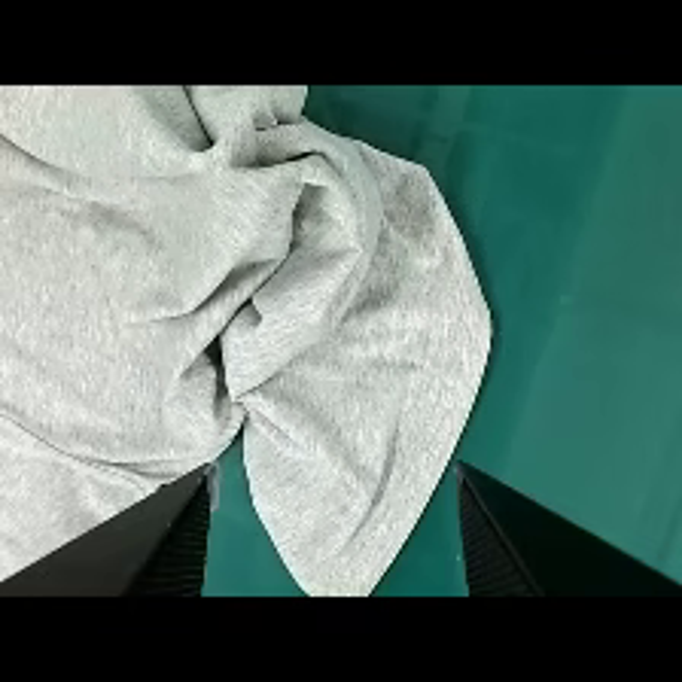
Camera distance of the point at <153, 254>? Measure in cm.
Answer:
37.4 cm
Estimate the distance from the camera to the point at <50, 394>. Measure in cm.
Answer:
42.2 cm
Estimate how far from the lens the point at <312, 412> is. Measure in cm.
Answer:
40.1 cm
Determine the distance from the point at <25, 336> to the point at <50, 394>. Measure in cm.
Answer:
3.7 cm
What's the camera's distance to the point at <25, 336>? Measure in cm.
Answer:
41.3 cm
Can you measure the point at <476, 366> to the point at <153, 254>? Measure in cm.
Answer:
18.9 cm
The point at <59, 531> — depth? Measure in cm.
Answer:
46.4 cm
